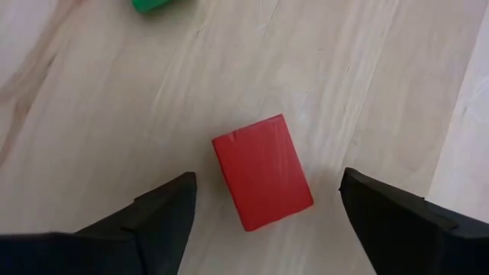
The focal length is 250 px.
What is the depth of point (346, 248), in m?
0.116
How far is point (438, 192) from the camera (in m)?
0.124
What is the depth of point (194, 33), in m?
0.115
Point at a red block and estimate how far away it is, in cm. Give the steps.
Location: (262, 171)
Endpoints: (246, 126), (280, 219)
Size in pixels = √((280 − 246)² + (219 − 126)²) = 99 px
True size ≈ 3.7 cm
Depth = focal length × true size / size in pixels = 250 × 3.7 / 99 = 9.3 cm
